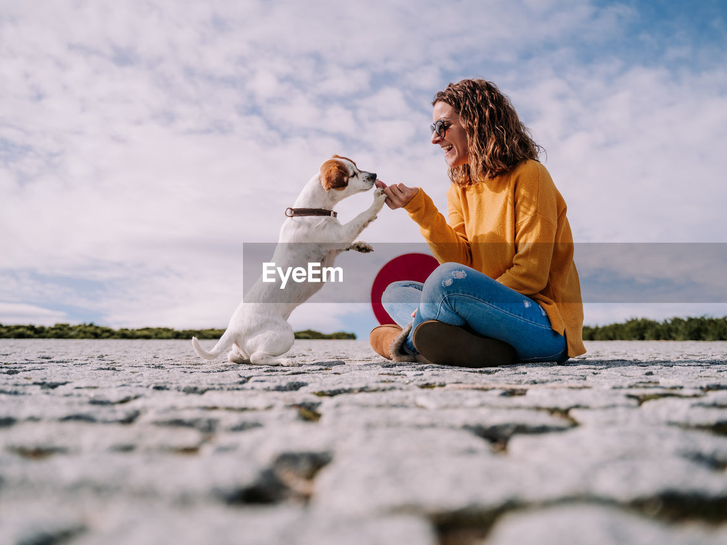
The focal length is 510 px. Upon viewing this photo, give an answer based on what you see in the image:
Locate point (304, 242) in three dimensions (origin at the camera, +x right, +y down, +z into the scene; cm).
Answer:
(-52, -27, 447)

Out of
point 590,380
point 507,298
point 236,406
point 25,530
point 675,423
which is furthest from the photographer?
point 507,298

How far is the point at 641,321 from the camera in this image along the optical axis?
40.1 feet

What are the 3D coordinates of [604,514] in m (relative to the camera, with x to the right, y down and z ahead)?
(0.37, 0.37, 0.78)

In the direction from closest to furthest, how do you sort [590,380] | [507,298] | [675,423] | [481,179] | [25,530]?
[25,530] → [675,423] → [590,380] → [507,298] → [481,179]

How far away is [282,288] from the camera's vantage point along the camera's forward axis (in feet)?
14.2

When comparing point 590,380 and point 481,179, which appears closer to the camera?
point 590,380

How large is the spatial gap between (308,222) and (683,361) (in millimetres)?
3333

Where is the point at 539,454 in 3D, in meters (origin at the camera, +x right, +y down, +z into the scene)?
(0.38, 0.39, 1.09)

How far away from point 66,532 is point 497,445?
0.91 metres

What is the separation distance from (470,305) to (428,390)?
1.26 meters

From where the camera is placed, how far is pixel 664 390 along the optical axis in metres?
2.13

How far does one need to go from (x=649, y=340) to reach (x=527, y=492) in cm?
1258

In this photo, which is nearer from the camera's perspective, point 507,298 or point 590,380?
point 590,380

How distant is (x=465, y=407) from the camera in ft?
5.54

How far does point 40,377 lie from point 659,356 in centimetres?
533

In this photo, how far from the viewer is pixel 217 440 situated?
1261mm

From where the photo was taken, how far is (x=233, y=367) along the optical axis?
12.9 ft

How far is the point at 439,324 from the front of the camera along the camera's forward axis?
3.38m

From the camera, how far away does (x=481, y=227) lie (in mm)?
4144

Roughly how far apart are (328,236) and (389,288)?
758mm

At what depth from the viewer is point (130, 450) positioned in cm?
116

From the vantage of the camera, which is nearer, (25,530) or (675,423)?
(25,530)
